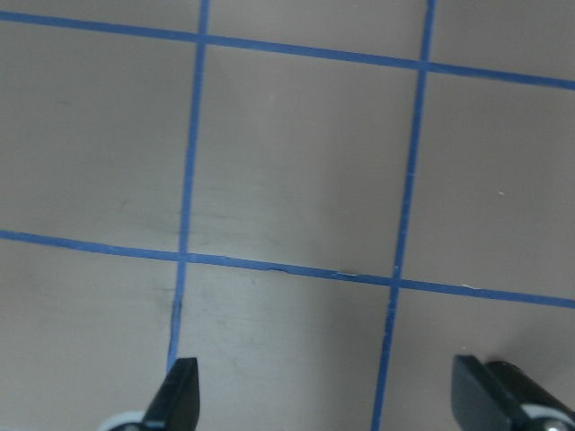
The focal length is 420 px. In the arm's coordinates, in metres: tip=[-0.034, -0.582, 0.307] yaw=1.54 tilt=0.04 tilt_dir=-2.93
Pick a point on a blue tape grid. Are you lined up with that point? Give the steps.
Blue tape grid: at (424, 66)
Spot straight below the gripper: (304, 250)
Error right in the picture ≈ 0.132 m
Error up in the picture ≈ 0.200 m
Picture right, in the arm's axes = (cos(yaw), sin(yaw)) = (cos(1.54), sin(1.54)) = (0.031, 1.000)
Picture up, in the arm's axes = (-sin(yaw), cos(yaw)) = (-1.000, 0.031)
Move = error right × picture right + error up × picture up = 0.132 × (0.031, 1.000) + 0.200 × (-1.000, 0.031) = (-0.196, 0.138) m
New position = tip + move = (-0.034, -0.582) + (-0.196, 0.138) = (-0.230, -0.444) m
Length of the move = √((-0.196)² + 0.138²) = 0.240 m
Lined up (within 0.02 m)? 0.240 ≥ 0.02, so no
